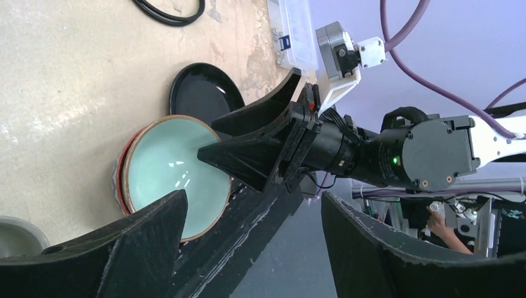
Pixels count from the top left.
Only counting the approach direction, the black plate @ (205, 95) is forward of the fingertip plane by 23 centimetres.
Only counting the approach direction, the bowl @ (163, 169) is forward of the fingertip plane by 9 centimetres.
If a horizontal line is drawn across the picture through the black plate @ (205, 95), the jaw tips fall below it.
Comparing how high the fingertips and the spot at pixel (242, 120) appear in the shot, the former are lower.
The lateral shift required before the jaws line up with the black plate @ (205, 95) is 8 centimetres left.
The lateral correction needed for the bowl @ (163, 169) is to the left.
